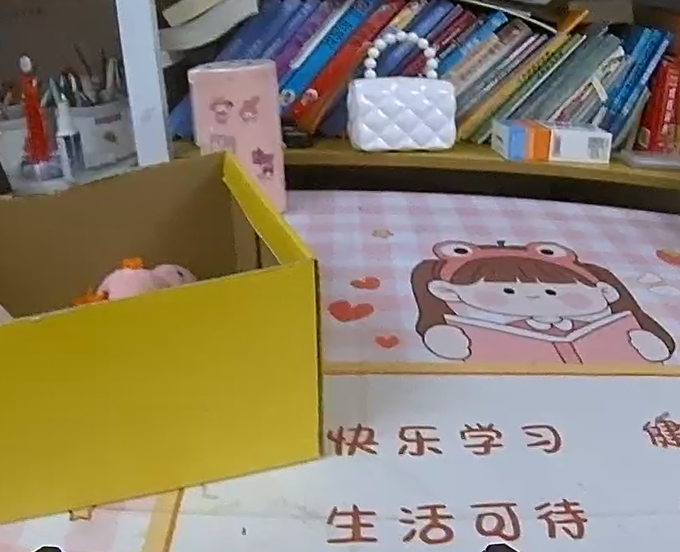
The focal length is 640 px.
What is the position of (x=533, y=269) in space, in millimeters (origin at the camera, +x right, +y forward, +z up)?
(175, 559, 10)

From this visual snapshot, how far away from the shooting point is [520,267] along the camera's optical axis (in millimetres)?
564

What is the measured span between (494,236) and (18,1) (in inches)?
34.37

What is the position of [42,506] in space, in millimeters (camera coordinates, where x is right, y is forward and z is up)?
(-153, 285, -115)

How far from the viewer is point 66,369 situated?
259 mm

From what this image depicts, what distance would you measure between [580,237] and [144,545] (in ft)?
1.729

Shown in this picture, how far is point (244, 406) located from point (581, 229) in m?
0.486

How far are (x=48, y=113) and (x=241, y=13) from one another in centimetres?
33.9

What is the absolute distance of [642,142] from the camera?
792mm

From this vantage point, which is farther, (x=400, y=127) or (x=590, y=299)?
(x=400, y=127)

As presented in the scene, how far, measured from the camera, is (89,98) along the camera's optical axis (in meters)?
0.868

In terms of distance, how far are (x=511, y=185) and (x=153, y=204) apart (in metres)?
0.471

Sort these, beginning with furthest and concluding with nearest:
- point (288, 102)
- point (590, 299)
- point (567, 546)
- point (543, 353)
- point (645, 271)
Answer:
point (288, 102), point (645, 271), point (590, 299), point (543, 353), point (567, 546)

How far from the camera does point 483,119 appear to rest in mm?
781

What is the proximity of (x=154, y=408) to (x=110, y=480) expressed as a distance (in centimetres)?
5.0

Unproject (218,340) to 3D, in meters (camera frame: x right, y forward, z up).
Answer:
(-0.054, 0.279, -0.028)

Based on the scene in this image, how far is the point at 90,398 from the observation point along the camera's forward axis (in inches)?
10.59

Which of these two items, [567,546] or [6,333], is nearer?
[6,333]

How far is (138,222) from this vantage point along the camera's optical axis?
1.493ft

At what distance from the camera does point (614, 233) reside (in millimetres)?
650

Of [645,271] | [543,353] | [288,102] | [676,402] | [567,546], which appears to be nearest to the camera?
[567,546]

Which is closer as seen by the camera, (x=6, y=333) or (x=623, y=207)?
(x=6, y=333)

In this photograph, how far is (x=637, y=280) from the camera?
0.551 m
